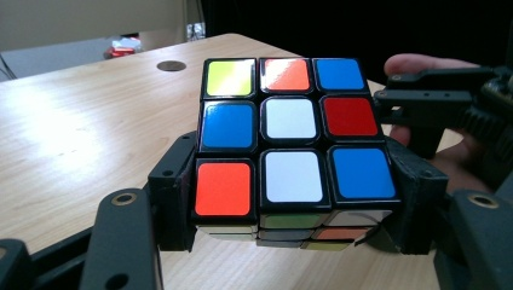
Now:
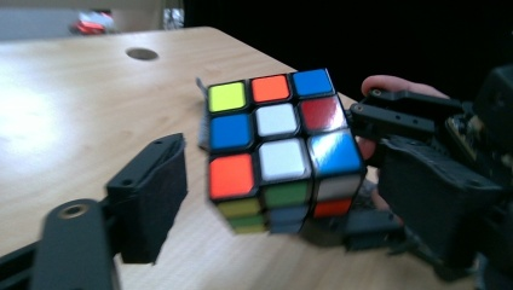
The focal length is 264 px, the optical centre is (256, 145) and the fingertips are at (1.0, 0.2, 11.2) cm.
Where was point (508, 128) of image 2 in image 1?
out of view
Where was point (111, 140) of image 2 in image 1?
[152, 147]
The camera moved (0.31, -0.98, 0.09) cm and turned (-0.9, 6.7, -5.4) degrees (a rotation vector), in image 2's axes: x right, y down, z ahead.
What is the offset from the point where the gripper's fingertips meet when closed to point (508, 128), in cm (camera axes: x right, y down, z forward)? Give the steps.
Same point in image 1: out of view, so can't triangulate
Depth by eye ≈ 12.1 cm
Right of the camera ≈ 11.7 cm
Down from the camera ≈ -0.8 cm
From the fingertips = (right, down, depth) − fingertips = (11.7, -0.8, 12.1) − (1.0, 0.2, 11.2) = (10.7, -1.0, 0.9) cm
Would the fingertips close on that exact spot? no
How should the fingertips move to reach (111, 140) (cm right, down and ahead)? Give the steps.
Same point in image 1: (152, 147)
Lens distortion: small
With the camera's turn undone = (152, 147) rotated by (0.9, -6.7, 5.4) degrees = (115, 131)
Parallax in y = 131 − 140 = -9 px, too small to triangulate
Depth by eye ≈ 26.4 cm
Right of the camera = (x − centre x) × depth ÷ focal length = (111 − 256) × 26.4 ÷ 264 = -14.5 cm
Down from the camera = (y − centre y) × depth ÷ focal length = (140 − 145) × 26.4 ÷ 264 = -0.5 cm
From the fingertips = (right, down, depth) − fingertips = (-14.5, -0.5, 26.4) − (1.0, 0.2, 11.2) = (-15.5, -0.7, 15.2) cm
Would the fingertips close on that exact spot? no
